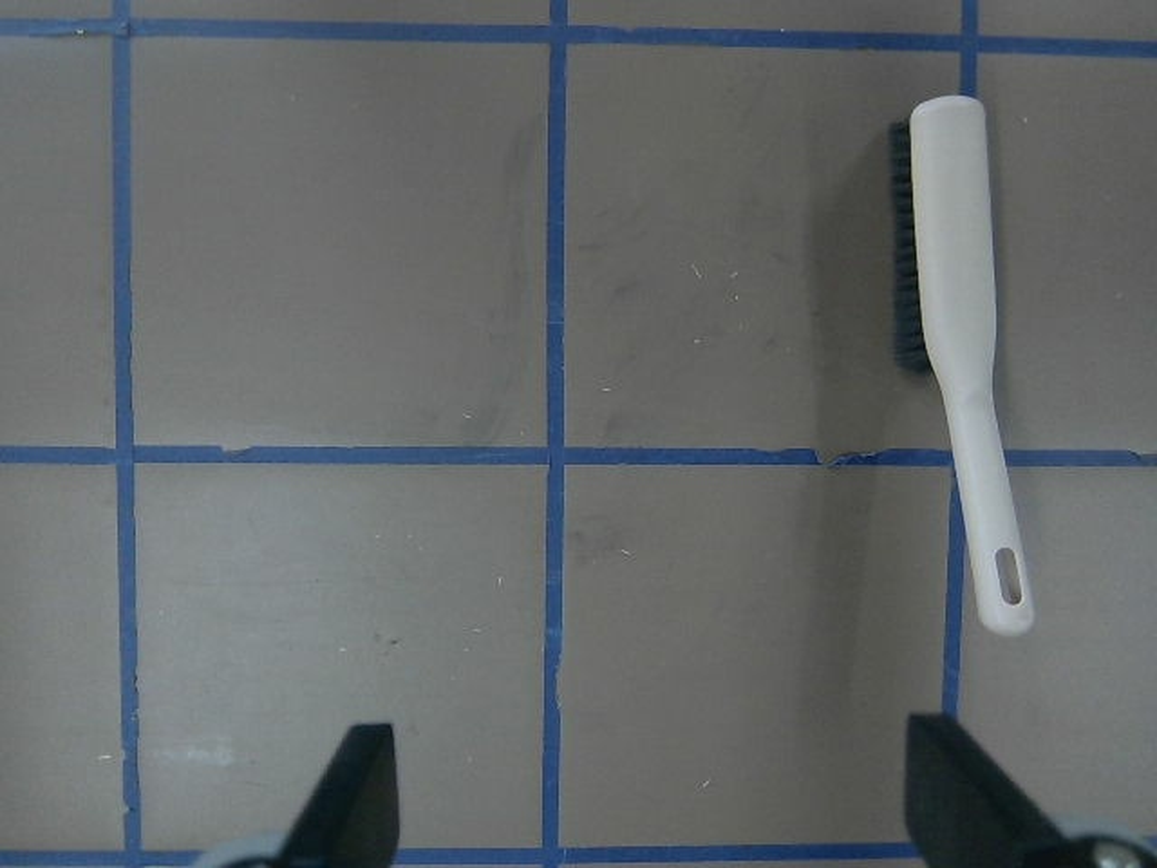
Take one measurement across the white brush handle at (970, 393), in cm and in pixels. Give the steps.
Physical size: about 27.0 cm
Opposite edges: (941, 99), (994, 632)
Apparent size = sqrt((994 - 941)^2 + (632 - 99)^2) = 536 px
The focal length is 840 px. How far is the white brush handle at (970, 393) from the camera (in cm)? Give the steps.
Distance from the camera = focal length * physical size / apparent size = 840 * 27.0 / 536 = 42.3 cm
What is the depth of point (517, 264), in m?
0.48
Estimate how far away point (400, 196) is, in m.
0.47
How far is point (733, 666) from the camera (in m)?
0.50
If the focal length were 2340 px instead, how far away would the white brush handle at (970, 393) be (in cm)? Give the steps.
Distance from the camera = focal length * physical size / apparent size = 2340 * 27.0 / 536 = 117.9 cm
